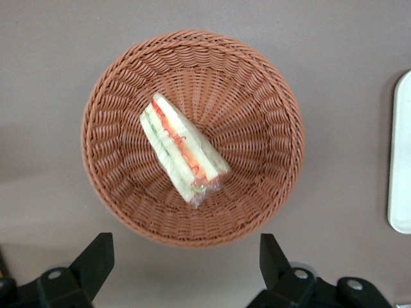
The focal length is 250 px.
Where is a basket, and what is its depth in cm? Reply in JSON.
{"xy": [257, 128], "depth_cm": 35.9}
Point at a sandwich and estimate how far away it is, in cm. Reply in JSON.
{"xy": [182, 148], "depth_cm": 27.7}
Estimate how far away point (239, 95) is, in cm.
34.7
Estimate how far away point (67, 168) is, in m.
0.391
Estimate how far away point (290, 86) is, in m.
0.356
